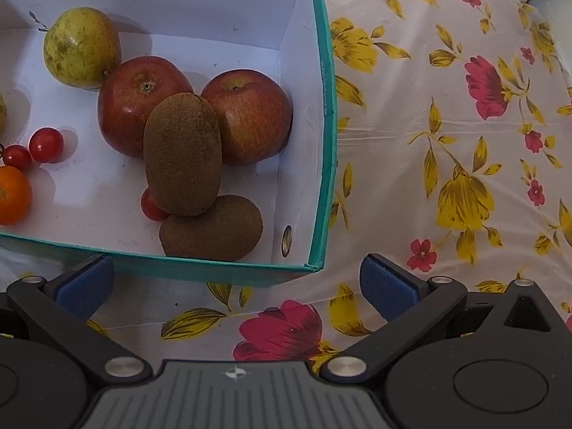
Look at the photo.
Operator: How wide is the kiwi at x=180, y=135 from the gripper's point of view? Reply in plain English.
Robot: My estimate is 4.5 centimetres.
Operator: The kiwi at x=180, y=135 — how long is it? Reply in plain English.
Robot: Around 7.1 centimetres long.
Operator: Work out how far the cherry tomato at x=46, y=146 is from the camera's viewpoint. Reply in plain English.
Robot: Maybe 25.4 centimetres.
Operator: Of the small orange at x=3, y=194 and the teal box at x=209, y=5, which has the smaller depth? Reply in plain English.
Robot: That would be the small orange.
